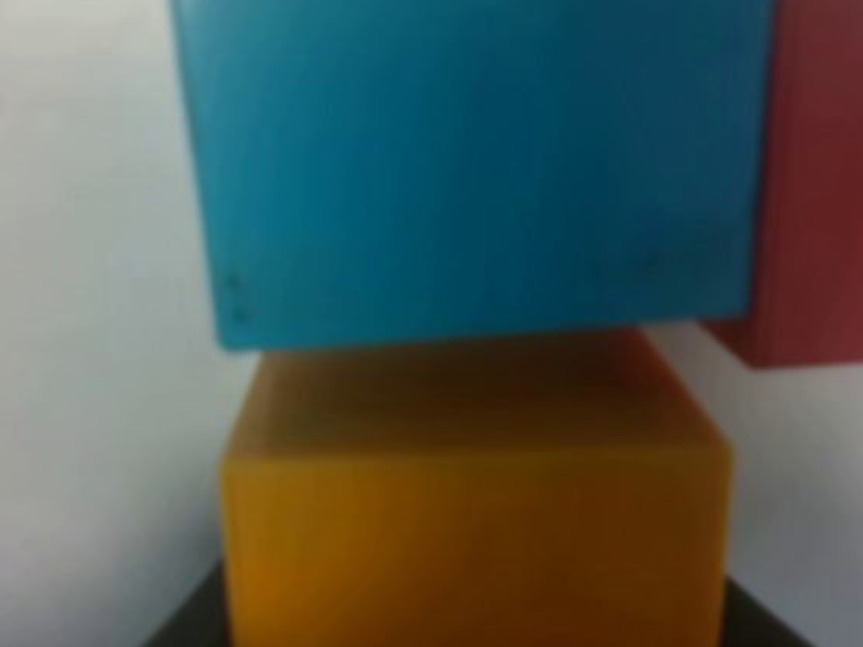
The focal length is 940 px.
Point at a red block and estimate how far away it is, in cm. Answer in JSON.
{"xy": [829, 157], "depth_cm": 7.3}
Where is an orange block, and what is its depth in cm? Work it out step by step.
Position in the image: (472, 560)
Endpoints: (222, 514), (727, 514)
Size in pixels = 727 - 222 = 505 px
Actual size ≈ 4.6 cm
Depth = focal length * actual size / size in pixels = 940 * 4.6 / 505 = 8.6 cm
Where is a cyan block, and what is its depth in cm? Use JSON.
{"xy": [472, 140], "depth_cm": 7.2}
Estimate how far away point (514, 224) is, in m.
0.075
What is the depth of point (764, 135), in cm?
7.3
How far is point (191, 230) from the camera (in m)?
0.111
